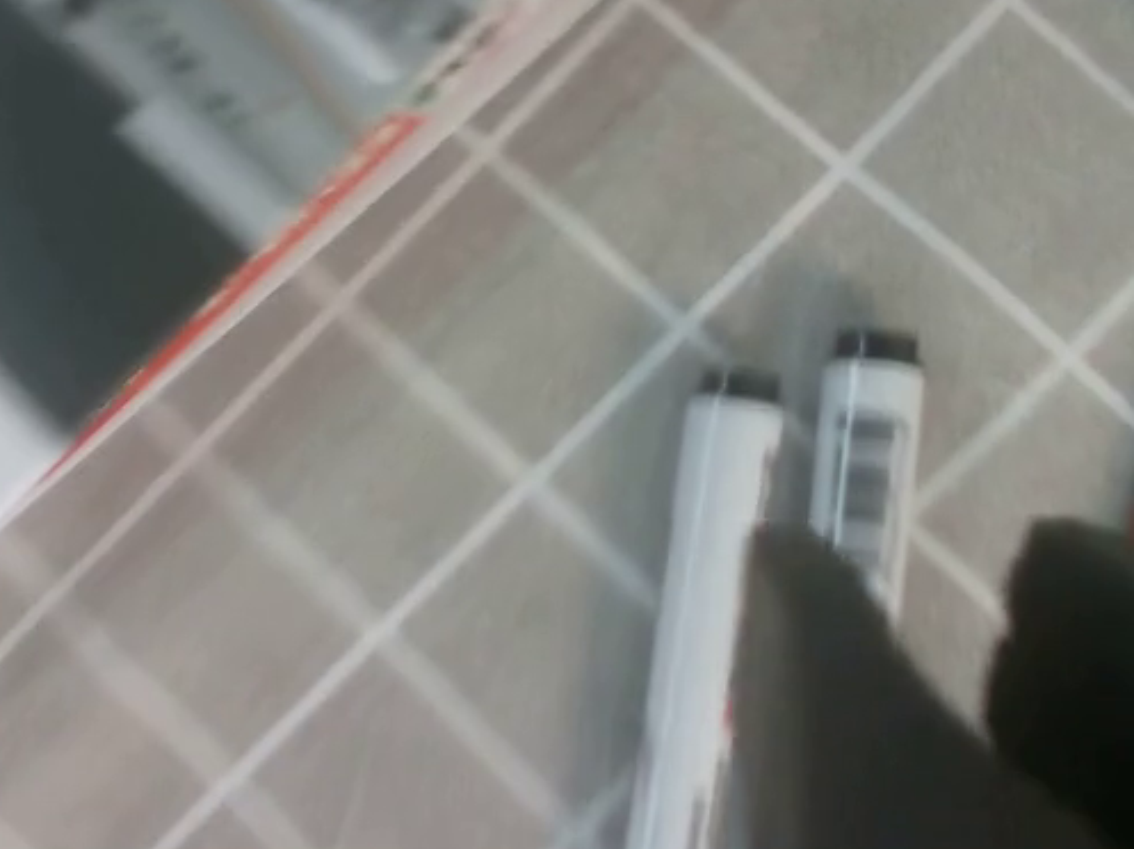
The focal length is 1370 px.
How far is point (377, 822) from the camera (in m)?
0.247
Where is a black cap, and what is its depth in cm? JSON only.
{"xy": [877, 345], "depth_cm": 23.8}
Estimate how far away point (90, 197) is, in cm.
24.2
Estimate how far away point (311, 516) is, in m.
0.253
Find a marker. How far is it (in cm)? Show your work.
Pixel: (868, 439)
Opposite edges: (814, 459), (914, 469)
Size in pixels = sqrt((914 - 814)^2 + (469 - 459)^2) = 100 px
Physical size ≈ 1.6 cm
Distance = focal length * physical size / size in pixels = 1370 * 1.6 / 100 = 21.9 cm
